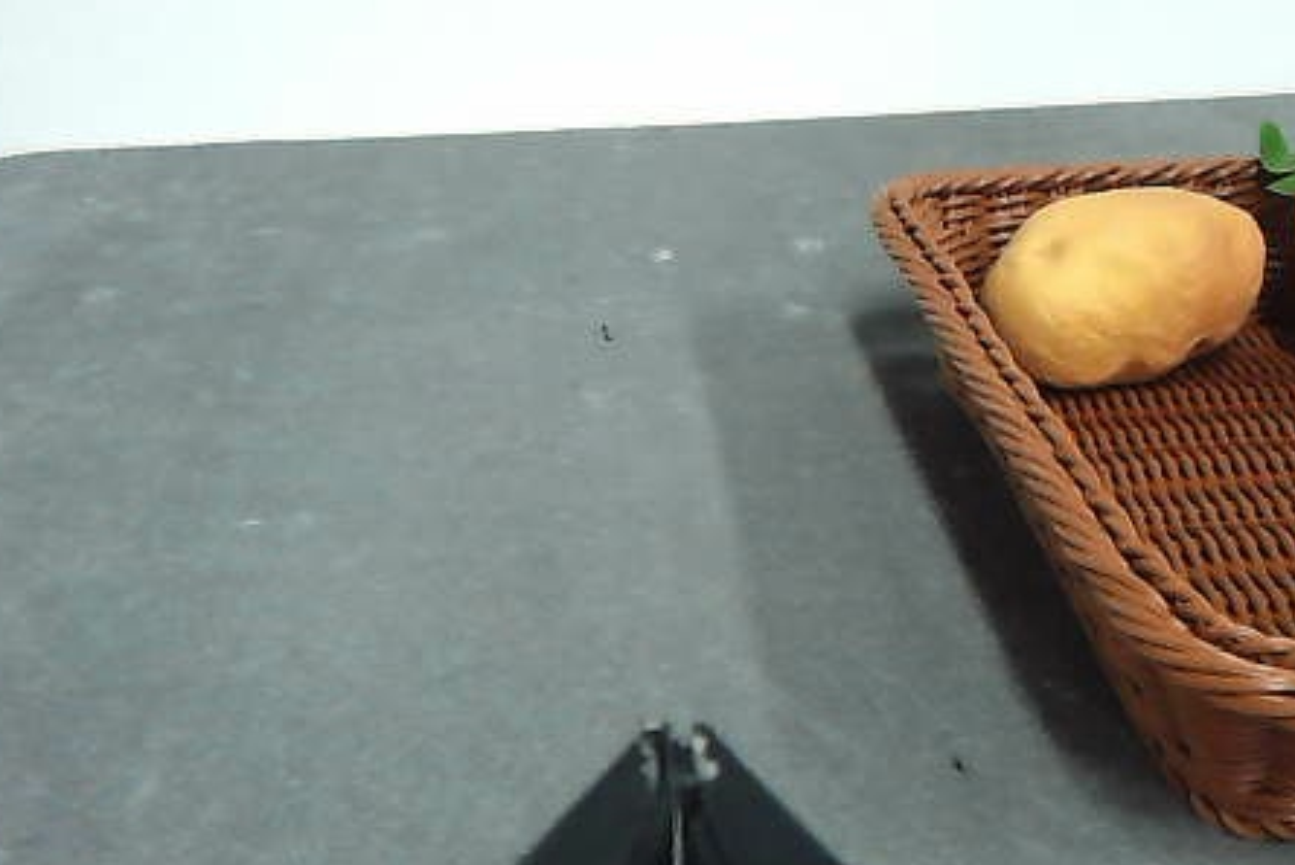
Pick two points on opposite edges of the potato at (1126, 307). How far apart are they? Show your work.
Actual size: about 6.0 cm
Opposite edges: (1113, 190), (1135, 378)
Size in pixels = sqrt((1135 - 1113)^2 + (378 - 190)^2) = 189 px
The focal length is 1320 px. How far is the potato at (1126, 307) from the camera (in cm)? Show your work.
Depth = focal length * actual size / size in pixels = 1320 * 6.0 / 189 = 41.9 cm
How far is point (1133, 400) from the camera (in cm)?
42.5
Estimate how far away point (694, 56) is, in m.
0.722
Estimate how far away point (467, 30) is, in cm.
70.1
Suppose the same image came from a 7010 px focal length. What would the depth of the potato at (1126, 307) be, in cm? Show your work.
Depth = focal length * actual size / size in pixels = 7010 * 6.0 / 189 = 222.5 cm
